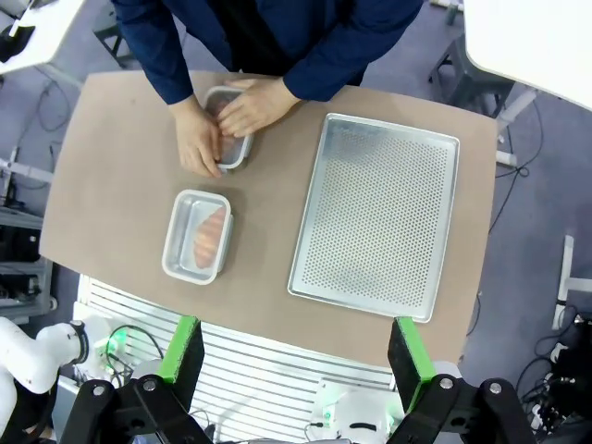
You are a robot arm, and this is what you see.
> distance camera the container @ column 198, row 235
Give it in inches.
27.4 inches.
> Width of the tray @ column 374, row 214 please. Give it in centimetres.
31.0 centimetres.
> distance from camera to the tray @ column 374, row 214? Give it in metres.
0.693 metres.
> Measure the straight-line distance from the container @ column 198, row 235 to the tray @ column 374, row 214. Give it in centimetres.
37.6 centimetres.
